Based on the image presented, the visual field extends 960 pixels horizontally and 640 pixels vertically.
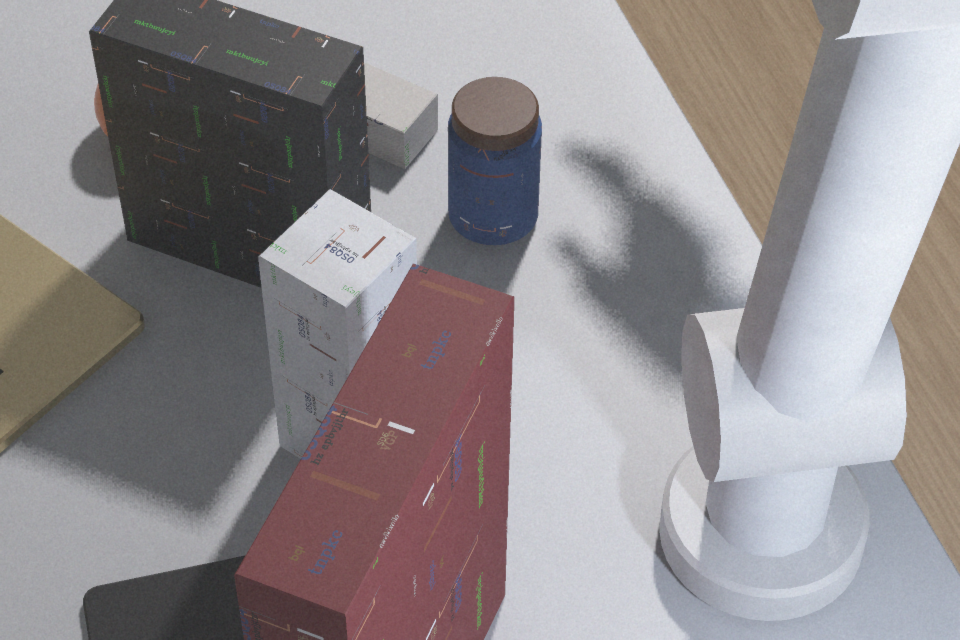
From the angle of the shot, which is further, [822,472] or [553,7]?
[553,7]

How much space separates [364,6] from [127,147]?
31.0 centimetres

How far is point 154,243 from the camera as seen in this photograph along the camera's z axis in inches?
60.36

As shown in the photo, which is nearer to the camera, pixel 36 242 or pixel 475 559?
pixel 475 559

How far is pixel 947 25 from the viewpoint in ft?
2.924

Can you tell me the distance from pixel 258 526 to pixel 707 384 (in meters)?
0.331

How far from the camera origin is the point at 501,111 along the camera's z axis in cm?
147.0

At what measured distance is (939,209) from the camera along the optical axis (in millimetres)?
2452

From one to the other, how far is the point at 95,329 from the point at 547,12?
458mm

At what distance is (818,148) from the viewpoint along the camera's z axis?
1.013 m

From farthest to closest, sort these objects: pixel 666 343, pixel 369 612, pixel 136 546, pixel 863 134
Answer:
pixel 666 343 > pixel 136 546 > pixel 369 612 > pixel 863 134

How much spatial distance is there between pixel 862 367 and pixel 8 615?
0.556 meters

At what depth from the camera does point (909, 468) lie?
2.228 meters

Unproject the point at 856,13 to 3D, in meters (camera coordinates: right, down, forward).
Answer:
(0.151, -0.123, 0.861)

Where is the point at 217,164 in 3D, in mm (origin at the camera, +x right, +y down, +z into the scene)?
(-175, -103, 1432)

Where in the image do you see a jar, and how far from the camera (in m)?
[494, 160], 1.469 m

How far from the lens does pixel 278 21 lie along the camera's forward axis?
4.560 ft

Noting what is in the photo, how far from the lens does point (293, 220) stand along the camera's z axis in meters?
1.443
